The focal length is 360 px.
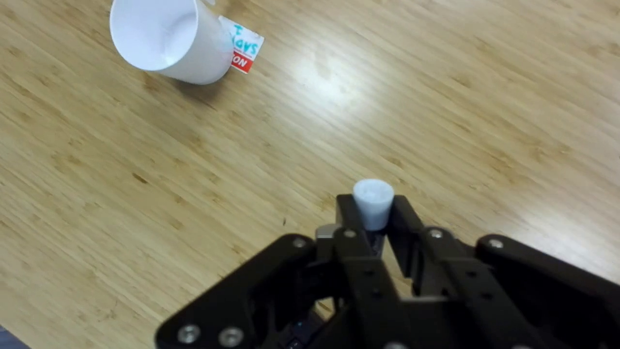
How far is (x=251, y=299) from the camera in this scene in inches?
3.69

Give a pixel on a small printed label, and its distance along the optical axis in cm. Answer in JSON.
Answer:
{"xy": [245, 45], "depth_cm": 33.9}

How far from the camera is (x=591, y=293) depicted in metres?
0.10

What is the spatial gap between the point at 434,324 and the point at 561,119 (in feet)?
0.96

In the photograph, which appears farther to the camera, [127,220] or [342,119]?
[127,220]

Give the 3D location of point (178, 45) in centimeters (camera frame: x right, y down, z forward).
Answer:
(-12.6, -12.6, 34.2)

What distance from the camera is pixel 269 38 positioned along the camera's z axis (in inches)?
13.19

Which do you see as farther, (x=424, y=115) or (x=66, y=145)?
(x=66, y=145)

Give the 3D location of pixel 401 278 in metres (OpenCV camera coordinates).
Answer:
(0.085, 0.095, 0.331)

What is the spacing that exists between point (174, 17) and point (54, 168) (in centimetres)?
21.0

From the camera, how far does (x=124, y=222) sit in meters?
0.38

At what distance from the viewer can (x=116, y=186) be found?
0.37 m

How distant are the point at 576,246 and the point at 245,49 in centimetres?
34.4

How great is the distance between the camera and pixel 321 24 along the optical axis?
326mm

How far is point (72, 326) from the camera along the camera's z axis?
39.2 centimetres

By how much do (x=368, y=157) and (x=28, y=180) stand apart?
1.205 ft

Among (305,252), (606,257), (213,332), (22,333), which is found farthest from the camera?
(22,333)

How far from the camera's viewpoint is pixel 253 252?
354mm
